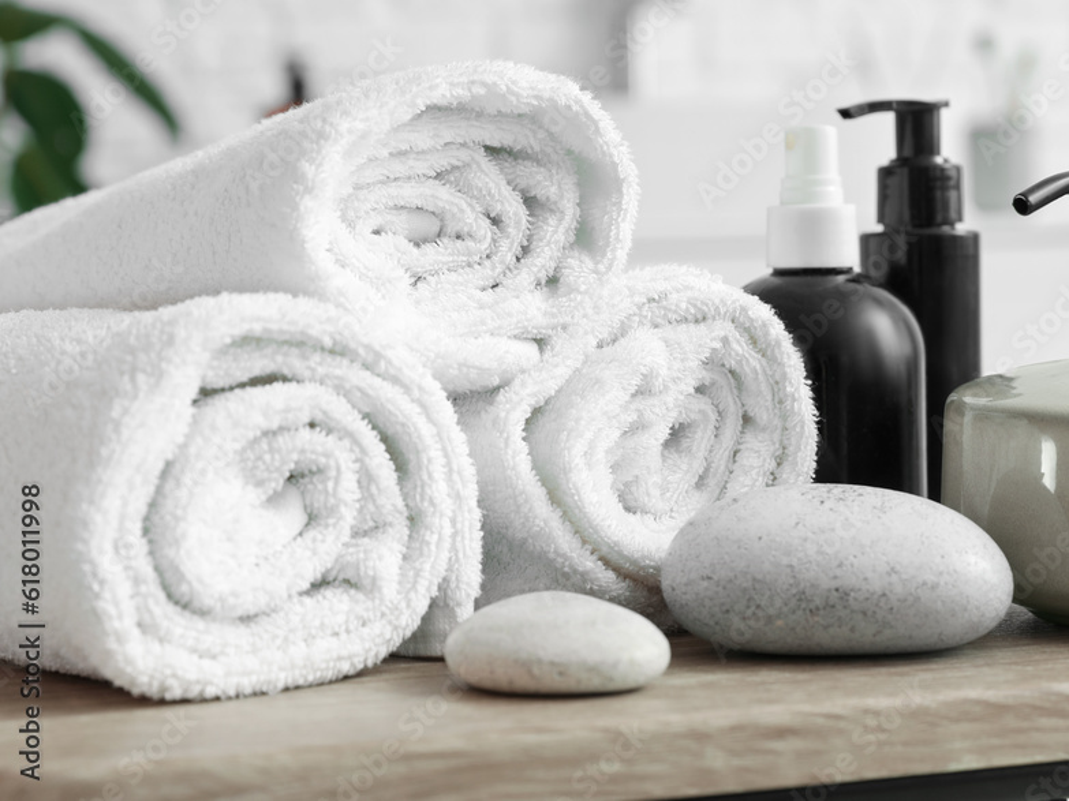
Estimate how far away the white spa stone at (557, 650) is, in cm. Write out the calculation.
Edge pixels: (444, 643), (670, 643)
Real size ≈ 6.2 cm
Size in the image = 670 − 444 = 226 px
Focal length ≈ 3190 px
Distance from the camera = focal length × real size / size in the image = 3190 × 6.2 / 226 = 87.5 cm
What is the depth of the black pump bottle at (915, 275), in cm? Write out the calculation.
Edge pixels: (882, 99), (938, 497)
Real size ≈ 13.5 cm
Size in the image = √((938 − 882)² + (497 − 99)²) = 402 px
Distance from the camera = focal length × real size / size in the image = 3190 × 13.5 / 402 = 107.1 cm
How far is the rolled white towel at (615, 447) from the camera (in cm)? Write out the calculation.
Edge pixels: (462, 430), (818, 430)
Real size ≈ 10.8 cm
Size in the image = 818 − 462 = 356 px
Distance from the camera = focal length × real size / size in the image = 3190 × 10.8 / 356 = 96.8 cm
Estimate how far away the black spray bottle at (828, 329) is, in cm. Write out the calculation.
Edge pixels: (788, 132), (920, 497)
Real size ≈ 12.3 cm
Size in the image = √((920 − 788)² + (497 − 132)²) = 388 px
Distance from the camera = focal length × real size / size in the image = 3190 × 12.3 / 388 = 101.1 cm
